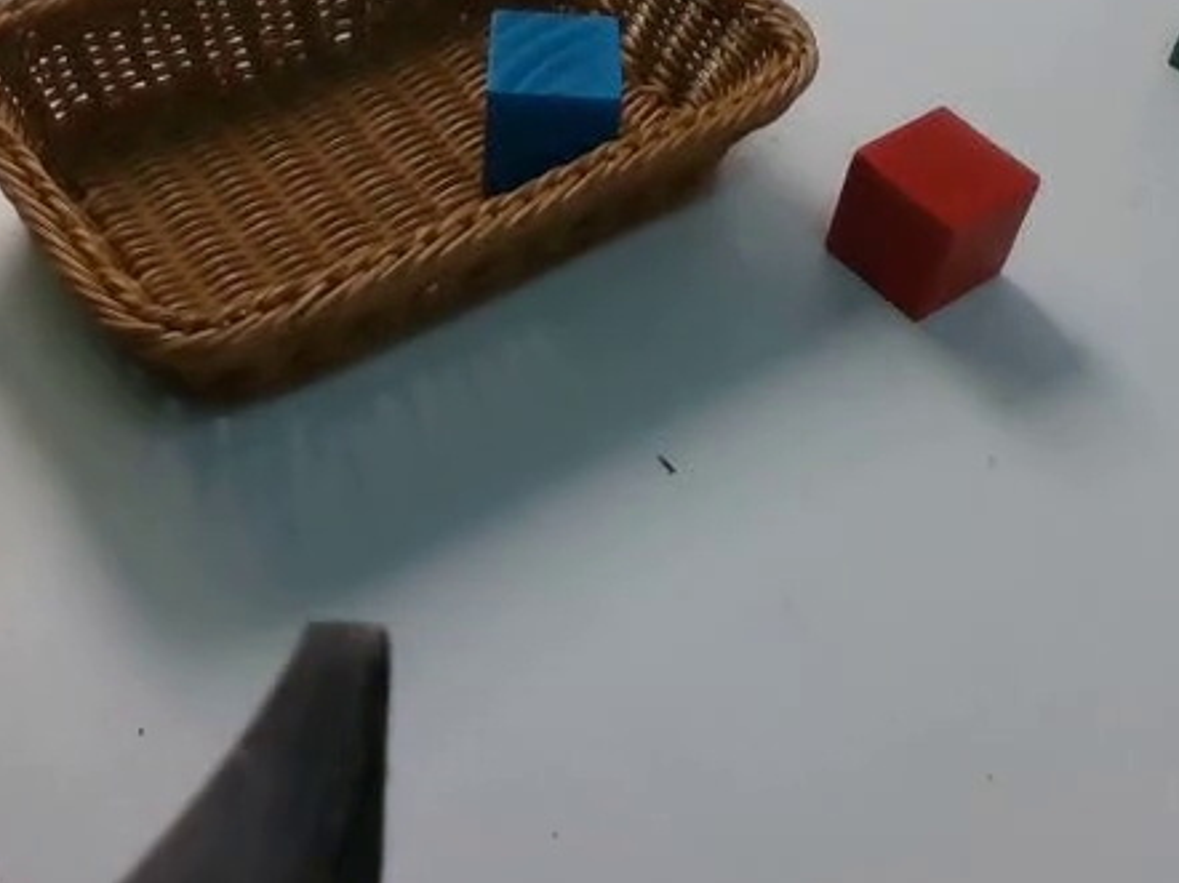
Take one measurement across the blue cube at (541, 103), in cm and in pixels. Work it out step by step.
Physical span ≈ 4.9 cm
Edges: (486, 102), (619, 105)
Span in pixels = √((619 - 486)² + (105 - 102)²) = 133 px
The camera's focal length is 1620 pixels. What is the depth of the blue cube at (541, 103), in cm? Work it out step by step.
Distance from the camera = focal length × physical span / span in pixels = 1620 × 4.9 / 133 = 59.7 cm
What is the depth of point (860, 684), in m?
0.504
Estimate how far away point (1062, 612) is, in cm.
52.8
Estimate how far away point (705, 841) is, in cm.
46.5
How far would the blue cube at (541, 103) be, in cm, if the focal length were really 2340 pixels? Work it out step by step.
Distance from the camera = focal length × physical span / span in pixels = 2340 × 4.9 / 133 = 86.2 cm
